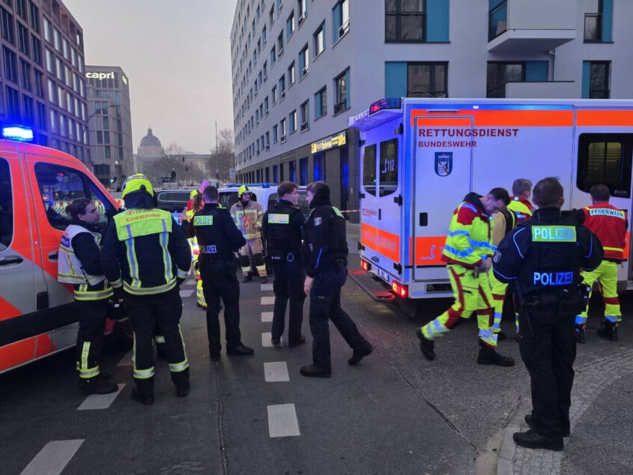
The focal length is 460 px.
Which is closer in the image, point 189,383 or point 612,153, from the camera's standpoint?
point 189,383

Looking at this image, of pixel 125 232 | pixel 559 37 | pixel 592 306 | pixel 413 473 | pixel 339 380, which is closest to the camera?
pixel 413 473

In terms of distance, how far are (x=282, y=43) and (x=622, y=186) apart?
29.9 m

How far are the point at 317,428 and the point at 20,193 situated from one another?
3.12 metres

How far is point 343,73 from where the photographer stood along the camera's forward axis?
1952 centimetres

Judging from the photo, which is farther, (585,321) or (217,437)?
(585,321)

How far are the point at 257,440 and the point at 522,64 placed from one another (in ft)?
64.1

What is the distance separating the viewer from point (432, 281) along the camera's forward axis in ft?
18.9

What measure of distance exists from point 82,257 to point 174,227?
78 centimetres

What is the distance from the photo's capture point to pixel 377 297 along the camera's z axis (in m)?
6.66

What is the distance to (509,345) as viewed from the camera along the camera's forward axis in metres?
5.32

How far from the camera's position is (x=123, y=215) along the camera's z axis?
372 cm

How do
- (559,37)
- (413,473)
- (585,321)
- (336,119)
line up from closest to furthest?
1. (413,473)
2. (585,321)
3. (559,37)
4. (336,119)

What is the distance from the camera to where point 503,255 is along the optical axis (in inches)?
128

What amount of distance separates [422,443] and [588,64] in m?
20.6

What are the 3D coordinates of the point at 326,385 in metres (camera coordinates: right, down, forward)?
(0.09, 1.38, 4.26)

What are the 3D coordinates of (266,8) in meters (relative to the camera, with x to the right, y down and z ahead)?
(-4.13, -18.73, 37.23)

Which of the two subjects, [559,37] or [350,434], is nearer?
[350,434]

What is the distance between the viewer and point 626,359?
15.6 feet

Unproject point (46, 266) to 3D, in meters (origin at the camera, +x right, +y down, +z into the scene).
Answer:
(-2.36, 0.25, 3.92)

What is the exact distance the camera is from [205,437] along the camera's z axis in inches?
132

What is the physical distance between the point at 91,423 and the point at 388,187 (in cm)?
431

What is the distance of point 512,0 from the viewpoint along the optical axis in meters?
16.8
